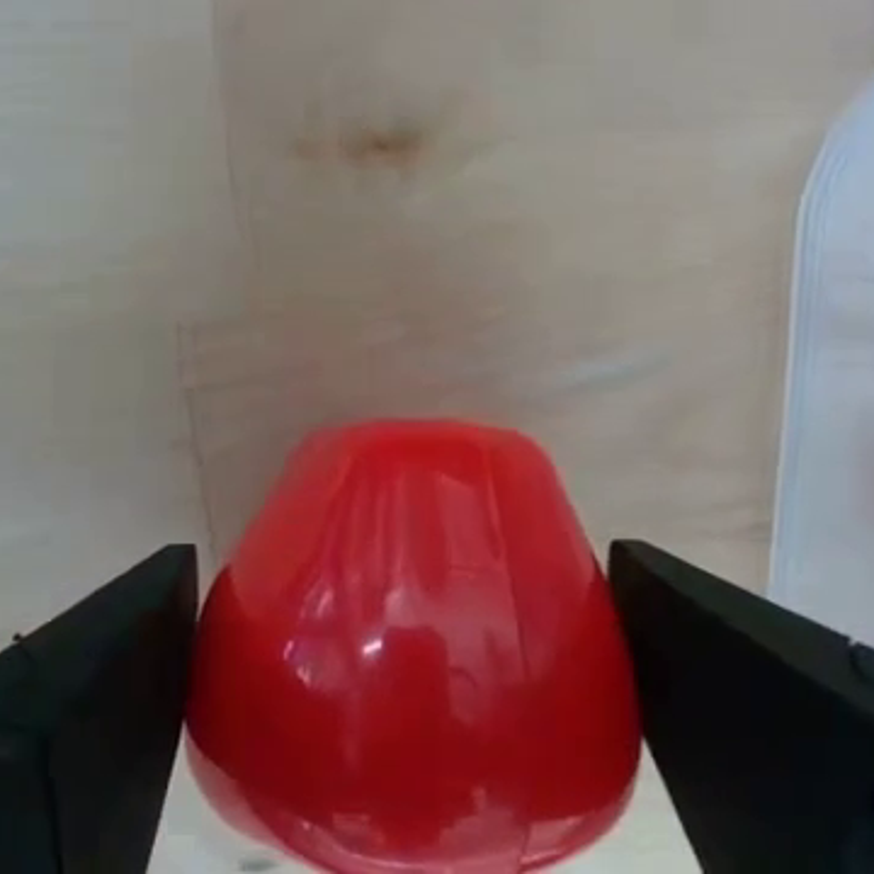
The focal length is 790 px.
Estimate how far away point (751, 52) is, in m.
0.108
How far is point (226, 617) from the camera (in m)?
0.086
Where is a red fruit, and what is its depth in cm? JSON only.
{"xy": [416, 731], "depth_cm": 7.7}
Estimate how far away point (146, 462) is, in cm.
11.9
